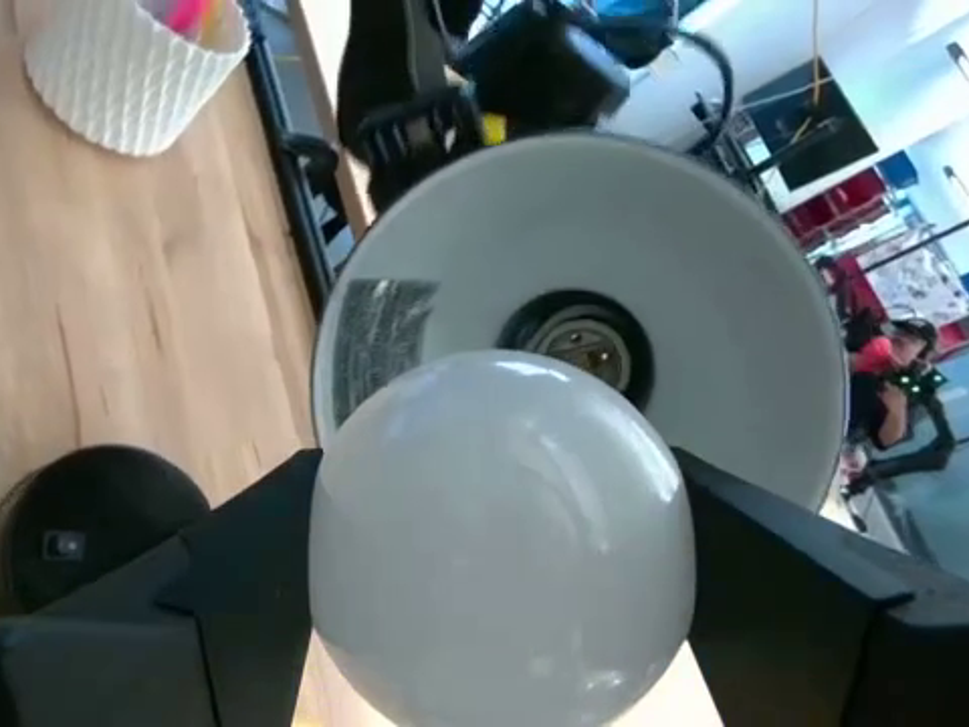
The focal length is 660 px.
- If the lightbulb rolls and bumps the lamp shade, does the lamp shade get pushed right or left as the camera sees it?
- Right
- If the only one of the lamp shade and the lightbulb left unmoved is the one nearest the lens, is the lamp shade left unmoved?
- No
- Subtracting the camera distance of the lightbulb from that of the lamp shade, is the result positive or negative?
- Positive
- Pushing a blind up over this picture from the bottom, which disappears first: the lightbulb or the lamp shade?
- The lightbulb
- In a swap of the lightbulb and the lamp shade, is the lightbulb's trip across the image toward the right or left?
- Right
